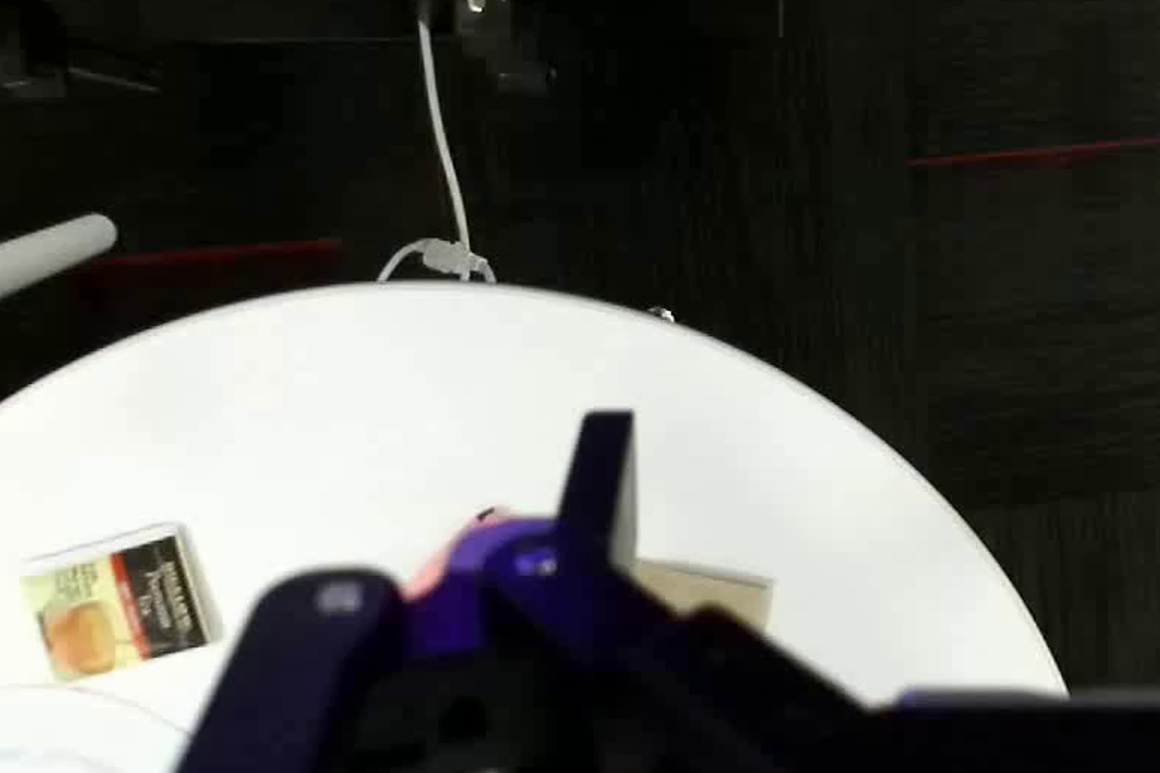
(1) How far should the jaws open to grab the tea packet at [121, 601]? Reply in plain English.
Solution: The span of the tea packet at [121, 601] from edge to edge is 62 mm.
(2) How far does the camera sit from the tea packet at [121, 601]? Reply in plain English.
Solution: The tea packet at [121, 601] appears at a camera distance of 436 mm.
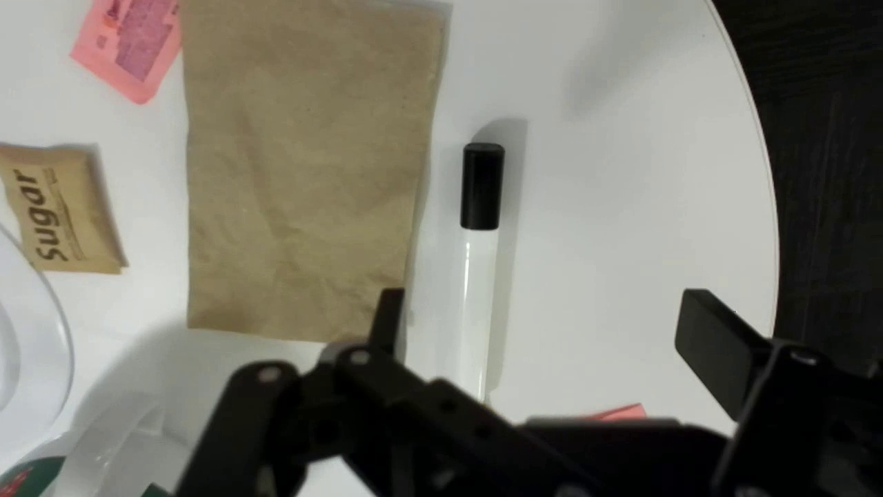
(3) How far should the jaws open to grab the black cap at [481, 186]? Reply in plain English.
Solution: The span of the black cap at [481, 186] from edge to edge is 17 mm.
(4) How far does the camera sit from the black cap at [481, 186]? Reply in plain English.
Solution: The black cap at [481, 186] appears at a camera distance of 213 mm.
